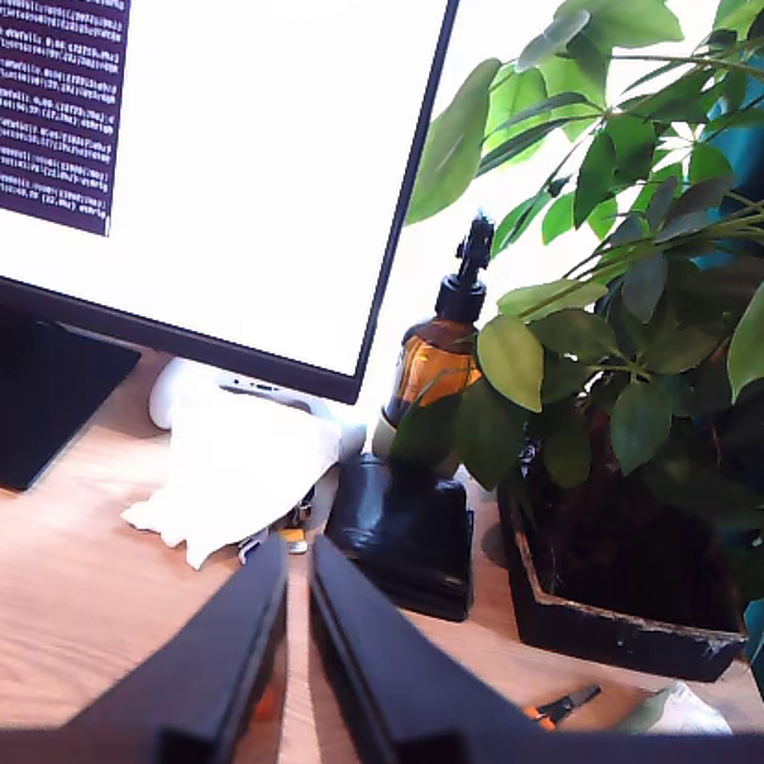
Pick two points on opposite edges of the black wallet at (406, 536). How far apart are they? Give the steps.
Actual size ~ 8.8 cm
Endpoints: (330, 517), (470, 552)
Size in pixels = sqrt((470 - 330)**2 + (552 - 517)**2) = 144 px
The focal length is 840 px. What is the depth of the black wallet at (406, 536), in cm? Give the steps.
Depth = focal length * actual size / size in pixels = 840 * 8.8 / 144 = 51.3 cm
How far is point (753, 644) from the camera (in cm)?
52.5
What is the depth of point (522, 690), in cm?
46.3
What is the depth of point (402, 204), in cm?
42.1
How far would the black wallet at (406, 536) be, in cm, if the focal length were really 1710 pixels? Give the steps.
Depth = focal length * actual size / size in pixels = 1710 * 8.8 / 144 = 104.5 cm
